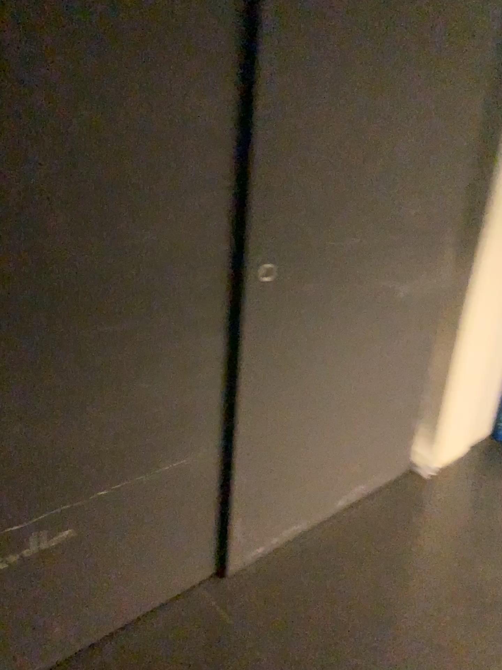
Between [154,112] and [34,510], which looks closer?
[154,112]

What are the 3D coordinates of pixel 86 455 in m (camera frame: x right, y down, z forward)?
(-0.41, 0.32, 1.41)

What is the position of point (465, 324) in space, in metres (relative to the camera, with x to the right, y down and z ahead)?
(0.94, -0.01, 2.43)

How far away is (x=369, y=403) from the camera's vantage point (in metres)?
2.19

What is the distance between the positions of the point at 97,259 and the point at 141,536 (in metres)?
0.86

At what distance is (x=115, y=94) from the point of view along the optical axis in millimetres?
1146

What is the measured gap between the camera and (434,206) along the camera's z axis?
6.80 ft

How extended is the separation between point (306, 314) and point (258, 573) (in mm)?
900

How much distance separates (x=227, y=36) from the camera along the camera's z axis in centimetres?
128

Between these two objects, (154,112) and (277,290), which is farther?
(277,290)

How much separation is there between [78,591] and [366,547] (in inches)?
40.7

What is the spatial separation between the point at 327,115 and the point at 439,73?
550 mm

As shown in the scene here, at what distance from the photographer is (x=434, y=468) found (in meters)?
2.55

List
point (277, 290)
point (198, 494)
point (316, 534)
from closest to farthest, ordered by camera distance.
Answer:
point (277, 290) → point (198, 494) → point (316, 534)

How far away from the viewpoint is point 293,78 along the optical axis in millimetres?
1407

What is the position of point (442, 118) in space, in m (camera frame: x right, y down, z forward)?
(0.66, -0.72, 1.91)

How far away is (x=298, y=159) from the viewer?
1515 millimetres

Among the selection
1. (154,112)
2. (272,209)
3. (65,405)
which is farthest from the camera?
(272,209)

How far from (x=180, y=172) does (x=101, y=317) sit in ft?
1.28

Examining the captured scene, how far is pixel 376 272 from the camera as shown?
6.39 feet

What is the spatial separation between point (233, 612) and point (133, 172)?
53.0 inches

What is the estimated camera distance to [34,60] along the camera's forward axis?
3.37 feet

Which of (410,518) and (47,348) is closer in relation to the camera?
(47,348)
